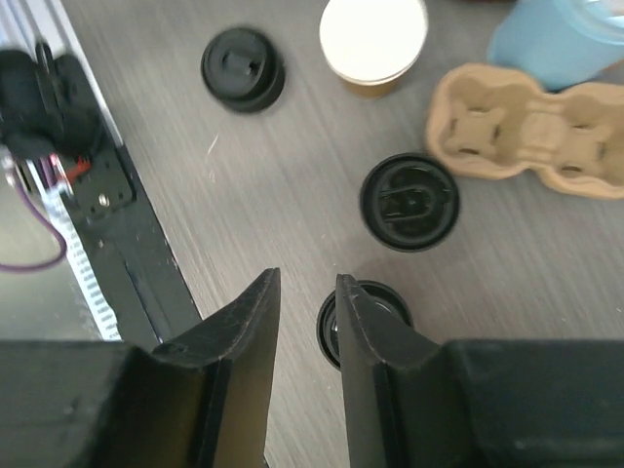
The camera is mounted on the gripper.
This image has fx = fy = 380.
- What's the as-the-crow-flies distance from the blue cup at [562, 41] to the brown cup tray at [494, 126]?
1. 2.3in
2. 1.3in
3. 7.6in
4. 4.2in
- 4
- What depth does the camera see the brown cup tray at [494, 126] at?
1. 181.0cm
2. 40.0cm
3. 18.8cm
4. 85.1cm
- 2
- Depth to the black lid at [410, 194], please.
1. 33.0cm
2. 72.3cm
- 1
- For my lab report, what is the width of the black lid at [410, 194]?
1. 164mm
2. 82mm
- 2
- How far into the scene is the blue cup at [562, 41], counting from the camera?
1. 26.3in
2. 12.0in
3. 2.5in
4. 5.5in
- 2
